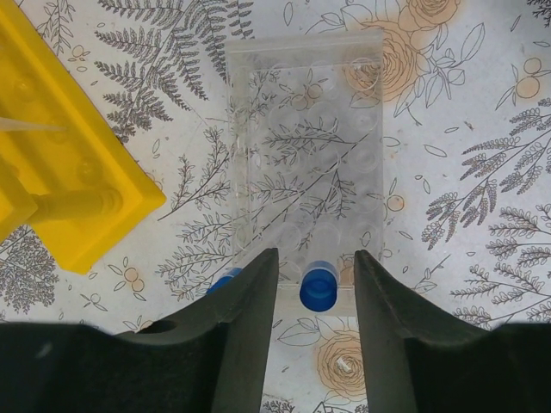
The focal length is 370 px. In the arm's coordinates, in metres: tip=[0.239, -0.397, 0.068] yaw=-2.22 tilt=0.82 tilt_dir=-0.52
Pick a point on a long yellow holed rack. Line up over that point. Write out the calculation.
Long yellow holed rack: pixel (50, 175)
Going straight down, the gripper lands at: (316, 257)
Error right in the image ≈ -0.169 m
Error up in the image ≈ 0.035 m
Image right, in the arm's axes = (cos(yaw), sin(yaw)) = (cos(-2.22), sin(-2.22)) = (-0.605, -0.797)
Image up, in the arm's axes = (-sin(yaw), cos(yaw)) = (0.797, -0.605)
Move = error right × image right + error up × image up = -0.169 × (-0.605, -0.797) + 0.035 × (0.797, -0.605) = (0.130, 0.114) m
New position = tip + move = (0.239, -0.397) + (0.130, 0.114) = (0.369, -0.283) m
Length of the move = √(0.130² + 0.114²) = 0.173 m
Lined up already (within 0.02 m)? 0.173 ≥ 0.02, so no
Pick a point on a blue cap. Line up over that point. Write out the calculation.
Blue cap: pixel (318, 287)
Going straight down, the gripper lands at: (316, 257)
Error right in the image ≈ 0.003 m
Error up in the image ≈ -0.008 m
Image right, in the arm's axes = (cos(yaw), sin(yaw)) = (cos(-2.22), sin(-2.22)) = (-0.605, -0.797)
Image up, in the arm's axes = (-sin(yaw), cos(yaw)) = (0.797, -0.605)
Move = error right × image right + error up × image up = 0.003 × (-0.605, -0.797) + (-0.008) × (0.797, -0.605) = (-0.008, 0.002) m
New position = tip + move = (0.239, -0.397) + (-0.008, 0.002) = (0.231, -0.395) m
Length of the move = √((-0.008)² + 0.002²) = 0.008 m
Lined up already (within 0.02 m)? 0.008 < 0.02, so yes
